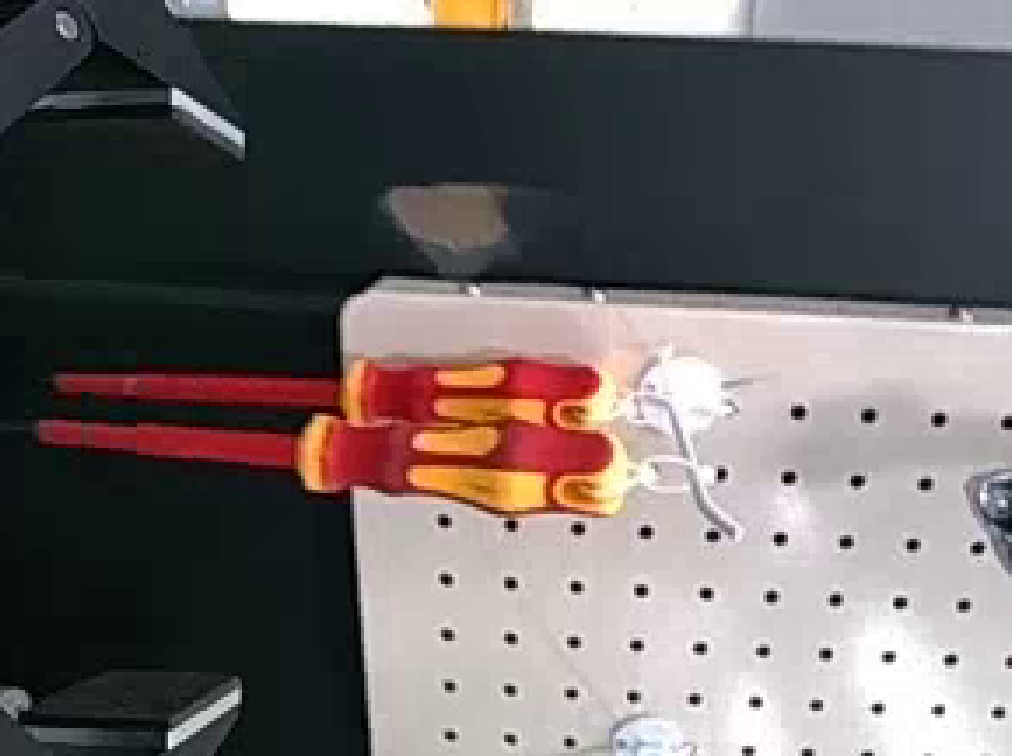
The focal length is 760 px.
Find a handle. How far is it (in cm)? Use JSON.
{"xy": [520, 390], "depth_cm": 27.8}
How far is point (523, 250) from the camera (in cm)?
33.4
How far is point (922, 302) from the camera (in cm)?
33.3
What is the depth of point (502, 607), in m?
0.343
